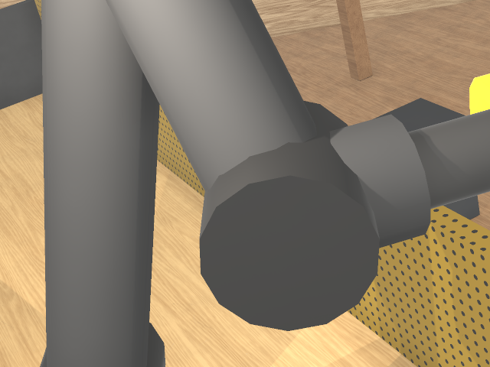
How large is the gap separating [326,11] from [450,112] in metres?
1.617

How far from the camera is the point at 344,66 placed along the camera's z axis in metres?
3.307

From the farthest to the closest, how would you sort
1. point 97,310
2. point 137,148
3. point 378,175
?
point 97,310 → point 137,148 → point 378,175

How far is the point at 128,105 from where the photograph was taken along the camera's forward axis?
1.801ft

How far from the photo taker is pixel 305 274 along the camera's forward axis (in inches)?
18.93

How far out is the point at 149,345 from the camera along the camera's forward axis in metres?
0.697

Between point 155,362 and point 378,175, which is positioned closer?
point 378,175

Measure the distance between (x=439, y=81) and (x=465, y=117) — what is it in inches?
100.10

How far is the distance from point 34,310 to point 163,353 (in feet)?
1.199

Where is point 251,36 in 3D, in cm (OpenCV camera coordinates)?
(0.3, -7.7, 49.2)

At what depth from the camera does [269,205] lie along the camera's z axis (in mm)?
463

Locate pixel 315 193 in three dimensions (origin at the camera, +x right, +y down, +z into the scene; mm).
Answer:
(35, 5, 459)

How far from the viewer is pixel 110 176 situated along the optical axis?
22.26 inches

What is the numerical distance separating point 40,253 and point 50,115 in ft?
2.056

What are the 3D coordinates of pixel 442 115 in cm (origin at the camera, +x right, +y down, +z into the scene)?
(45.3, -15.6, 215.8)

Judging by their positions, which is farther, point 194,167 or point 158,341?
point 158,341

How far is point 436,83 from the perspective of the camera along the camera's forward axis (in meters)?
2.997

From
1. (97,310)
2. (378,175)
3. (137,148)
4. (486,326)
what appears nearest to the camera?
(378,175)

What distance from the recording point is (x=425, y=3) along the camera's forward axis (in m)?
3.631

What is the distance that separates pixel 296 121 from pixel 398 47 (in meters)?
2.944

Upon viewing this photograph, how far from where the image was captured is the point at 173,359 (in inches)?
35.62

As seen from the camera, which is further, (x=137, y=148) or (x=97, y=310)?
(x=97, y=310)

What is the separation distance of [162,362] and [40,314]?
14.07 inches
